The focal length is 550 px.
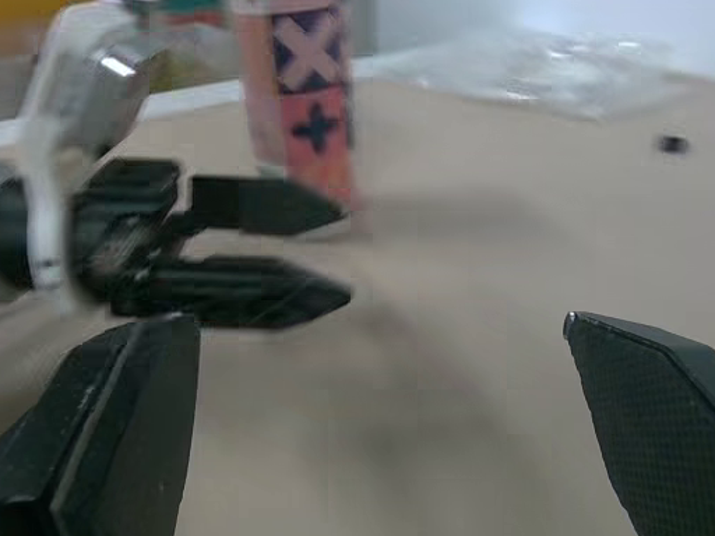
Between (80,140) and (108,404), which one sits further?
(80,140)

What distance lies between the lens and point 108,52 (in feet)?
0.613

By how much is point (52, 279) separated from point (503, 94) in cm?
49.4

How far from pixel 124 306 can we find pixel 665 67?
639 millimetres

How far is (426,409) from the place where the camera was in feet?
0.708

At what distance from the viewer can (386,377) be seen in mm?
232

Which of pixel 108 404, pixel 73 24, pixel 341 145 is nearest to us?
pixel 108 404

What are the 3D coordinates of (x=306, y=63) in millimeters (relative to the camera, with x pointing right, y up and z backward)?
(-28, 109, -294)

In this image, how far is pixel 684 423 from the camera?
7.1 centimetres

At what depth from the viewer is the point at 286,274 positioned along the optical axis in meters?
0.198

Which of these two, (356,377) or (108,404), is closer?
(108,404)

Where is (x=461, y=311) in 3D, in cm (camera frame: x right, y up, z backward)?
(5.0, -2.2, -27.0)

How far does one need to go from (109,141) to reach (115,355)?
16.6 centimetres

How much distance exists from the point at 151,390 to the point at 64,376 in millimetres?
11

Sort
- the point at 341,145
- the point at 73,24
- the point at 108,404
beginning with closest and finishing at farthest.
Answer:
the point at 108,404 → the point at 73,24 → the point at 341,145

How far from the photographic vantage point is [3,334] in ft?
0.854

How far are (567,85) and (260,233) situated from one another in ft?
1.409

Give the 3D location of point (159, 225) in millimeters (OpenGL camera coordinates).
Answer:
(-80, 17, -217)

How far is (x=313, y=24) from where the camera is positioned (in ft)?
0.937

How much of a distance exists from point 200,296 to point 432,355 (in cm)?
10.5

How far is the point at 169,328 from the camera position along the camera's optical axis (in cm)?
8.3

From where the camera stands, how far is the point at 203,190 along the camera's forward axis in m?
0.253

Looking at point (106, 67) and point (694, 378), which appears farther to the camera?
point (106, 67)
